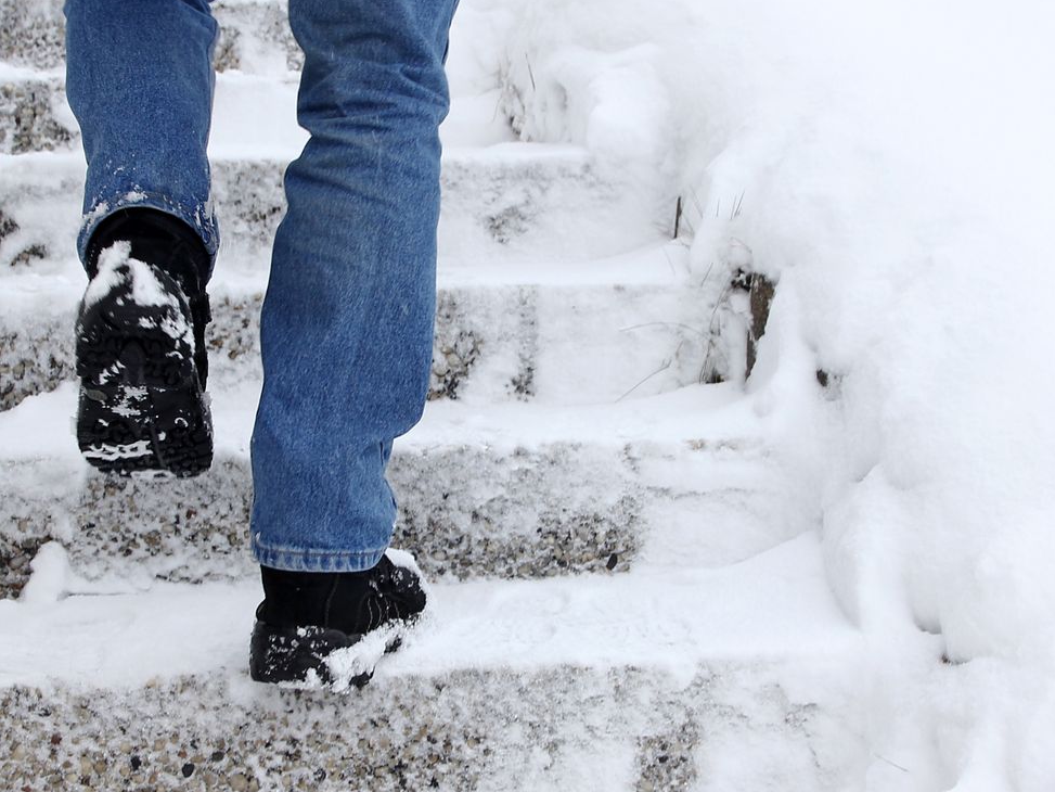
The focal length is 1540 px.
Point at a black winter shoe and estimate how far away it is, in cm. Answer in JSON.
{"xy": [145, 348], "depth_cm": 141.2}
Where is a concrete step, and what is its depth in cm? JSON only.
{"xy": [166, 715], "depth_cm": 153.0}
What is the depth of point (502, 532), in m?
1.753
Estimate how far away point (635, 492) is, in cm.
175.8
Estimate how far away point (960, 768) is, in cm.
145.6
